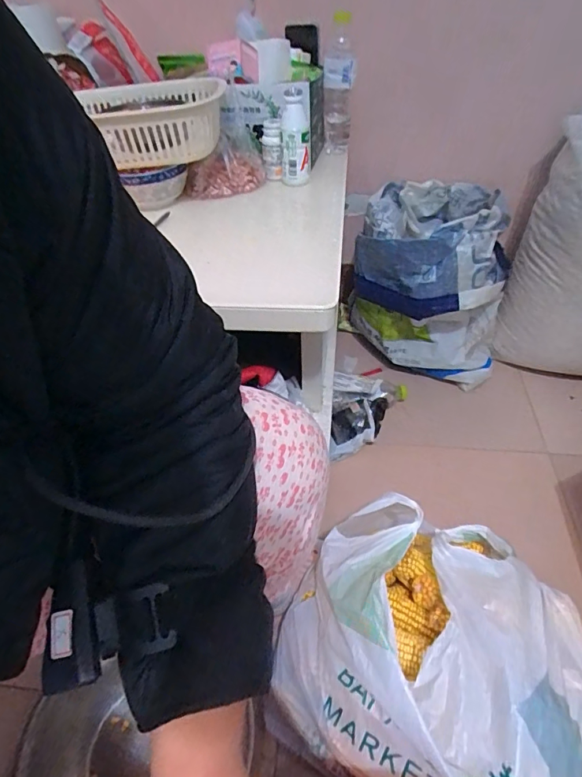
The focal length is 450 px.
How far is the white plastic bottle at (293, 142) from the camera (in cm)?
82.2
